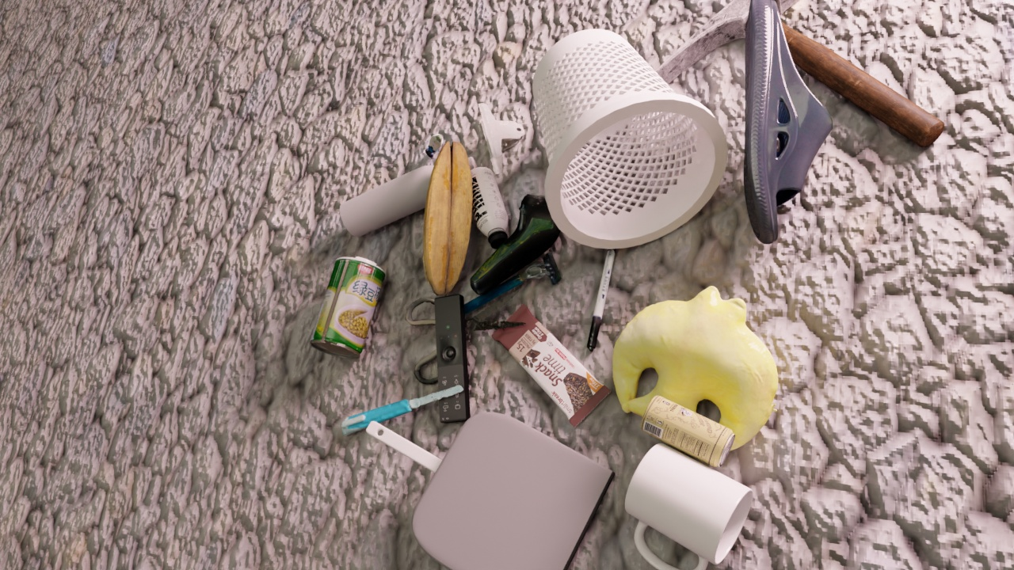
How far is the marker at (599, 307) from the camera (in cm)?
82.9
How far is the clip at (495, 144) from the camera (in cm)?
98.3
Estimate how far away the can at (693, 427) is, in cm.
68.5
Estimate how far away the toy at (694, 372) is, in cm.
72.2
